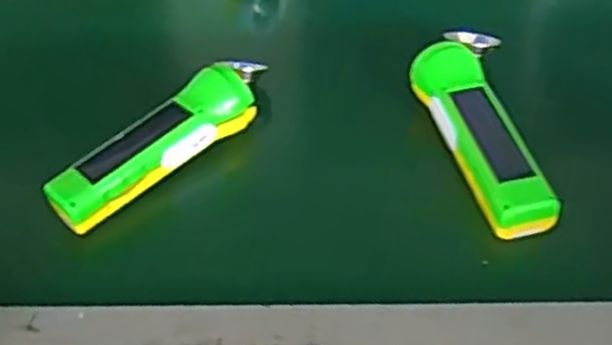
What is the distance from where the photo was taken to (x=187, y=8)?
0.789 meters

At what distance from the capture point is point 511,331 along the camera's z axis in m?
0.480

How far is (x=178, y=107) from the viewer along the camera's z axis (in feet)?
1.939

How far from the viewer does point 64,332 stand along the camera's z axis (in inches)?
19.57

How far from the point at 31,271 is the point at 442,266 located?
0.394m

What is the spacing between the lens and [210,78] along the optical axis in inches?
23.67

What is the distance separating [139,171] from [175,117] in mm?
50

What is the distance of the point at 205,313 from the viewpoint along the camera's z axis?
49.7 cm

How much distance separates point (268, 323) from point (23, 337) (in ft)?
0.516

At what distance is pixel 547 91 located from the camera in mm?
989

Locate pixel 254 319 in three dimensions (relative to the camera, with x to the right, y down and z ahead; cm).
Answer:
(-3.3, 9.2, 49.4)

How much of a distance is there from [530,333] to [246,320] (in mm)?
173

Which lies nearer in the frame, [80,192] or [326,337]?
[326,337]

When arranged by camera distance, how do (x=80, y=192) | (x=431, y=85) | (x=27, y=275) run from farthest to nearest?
1. (x=27, y=275)
2. (x=431, y=85)
3. (x=80, y=192)

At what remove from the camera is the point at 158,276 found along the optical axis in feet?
2.034

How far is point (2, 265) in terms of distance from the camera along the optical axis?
2.361ft

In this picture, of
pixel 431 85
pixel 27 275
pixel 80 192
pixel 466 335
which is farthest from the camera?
pixel 27 275

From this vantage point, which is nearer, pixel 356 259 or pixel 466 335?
pixel 466 335

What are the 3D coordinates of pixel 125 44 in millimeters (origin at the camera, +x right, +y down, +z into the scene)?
(-185, -131, 786)

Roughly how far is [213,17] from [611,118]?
483mm

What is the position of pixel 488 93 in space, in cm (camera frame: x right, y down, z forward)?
(13.6, -5.9, 58.8)

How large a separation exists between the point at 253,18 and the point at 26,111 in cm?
24.2

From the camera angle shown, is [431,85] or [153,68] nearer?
[431,85]
